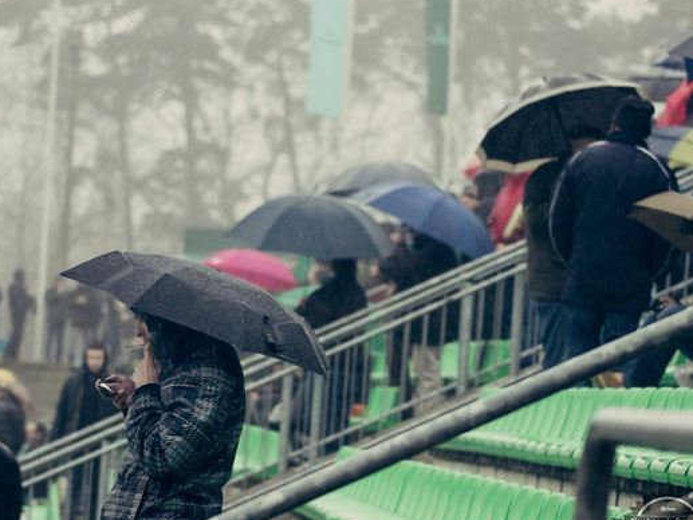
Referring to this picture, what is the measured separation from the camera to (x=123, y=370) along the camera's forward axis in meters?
42.3

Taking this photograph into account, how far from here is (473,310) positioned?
19170 millimetres

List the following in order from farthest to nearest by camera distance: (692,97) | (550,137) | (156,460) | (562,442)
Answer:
(692,97)
(550,137)
(562,442)
(156,460)

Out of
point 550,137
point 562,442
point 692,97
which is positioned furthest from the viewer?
point 692,97

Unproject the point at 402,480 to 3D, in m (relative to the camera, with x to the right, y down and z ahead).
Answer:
(0.29, 1.13, 14.25)

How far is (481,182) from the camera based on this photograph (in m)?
23.8

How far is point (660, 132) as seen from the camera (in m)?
19.5

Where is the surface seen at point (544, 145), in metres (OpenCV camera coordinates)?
(1.15, -0.66, 16.15)

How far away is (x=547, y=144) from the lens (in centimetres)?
1613

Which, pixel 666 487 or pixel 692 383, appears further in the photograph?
pixel 692 383

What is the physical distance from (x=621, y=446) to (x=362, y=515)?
9.54 m

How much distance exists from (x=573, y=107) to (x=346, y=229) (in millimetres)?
4328

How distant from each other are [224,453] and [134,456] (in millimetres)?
262

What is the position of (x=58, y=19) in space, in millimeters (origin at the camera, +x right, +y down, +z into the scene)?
(-6852, -5722, 66118)

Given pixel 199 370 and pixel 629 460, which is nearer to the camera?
pixel 199 370

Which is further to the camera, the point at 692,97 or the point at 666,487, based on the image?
the point at 692,97

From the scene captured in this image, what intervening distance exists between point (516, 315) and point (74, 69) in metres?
62.6

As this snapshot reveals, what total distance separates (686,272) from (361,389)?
306 cm

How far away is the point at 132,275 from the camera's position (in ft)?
27.2

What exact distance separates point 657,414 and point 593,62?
7568 centimetres

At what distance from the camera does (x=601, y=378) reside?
14042 millimetres

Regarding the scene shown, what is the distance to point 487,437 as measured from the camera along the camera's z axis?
1420 cm

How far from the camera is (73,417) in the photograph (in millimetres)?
21637
